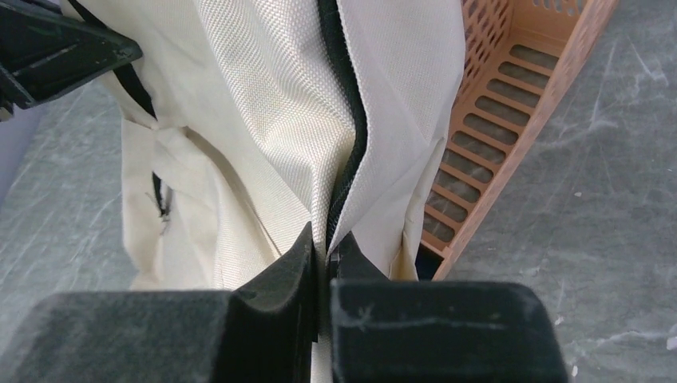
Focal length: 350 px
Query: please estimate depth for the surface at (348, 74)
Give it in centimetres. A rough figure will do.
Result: Approx. 12 centimetres
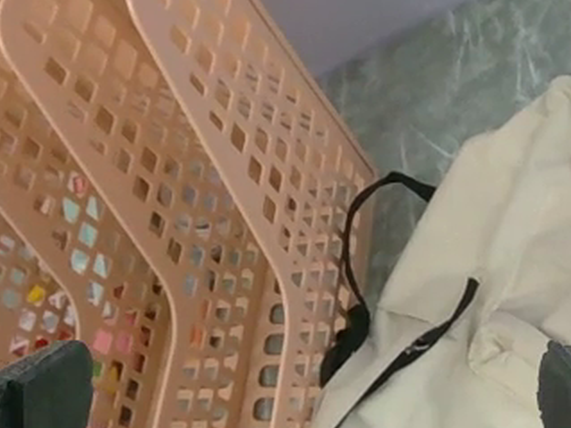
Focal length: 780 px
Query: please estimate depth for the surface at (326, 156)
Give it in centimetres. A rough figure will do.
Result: Approx. 51 centimetres
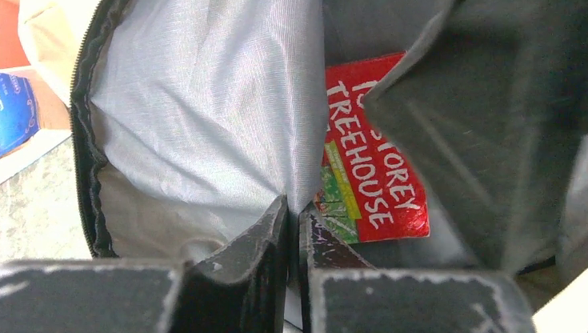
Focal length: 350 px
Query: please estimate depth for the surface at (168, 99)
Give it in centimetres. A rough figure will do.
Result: Approx. 16 centimetres
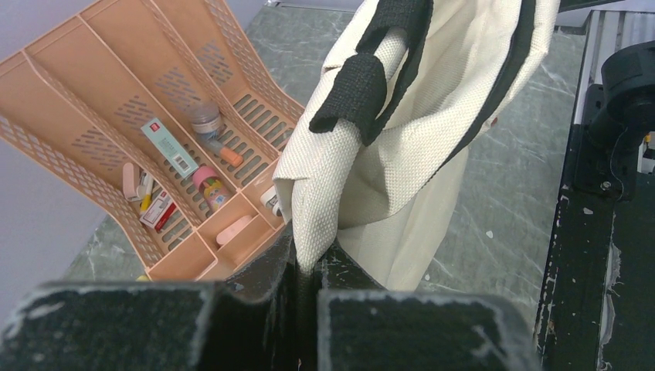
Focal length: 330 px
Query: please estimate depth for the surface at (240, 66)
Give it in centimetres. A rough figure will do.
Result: Approx. 63 centimetres
